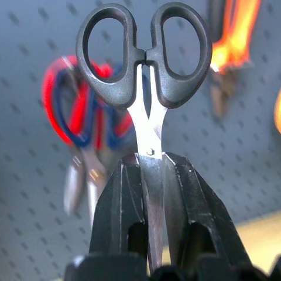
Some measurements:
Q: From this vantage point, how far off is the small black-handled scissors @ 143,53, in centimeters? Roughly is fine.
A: I'd say 11 centimeters.
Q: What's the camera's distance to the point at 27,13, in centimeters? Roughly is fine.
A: The camera is 18 centimeters from the point at 27,13.
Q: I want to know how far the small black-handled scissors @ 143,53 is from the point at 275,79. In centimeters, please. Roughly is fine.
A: It's about 23 centimeters.
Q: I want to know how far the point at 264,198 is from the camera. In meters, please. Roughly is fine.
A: About 0.36 meters from the camera.
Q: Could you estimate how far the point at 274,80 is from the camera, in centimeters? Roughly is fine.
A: Around 27 centimeters.
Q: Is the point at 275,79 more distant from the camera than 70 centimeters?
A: No
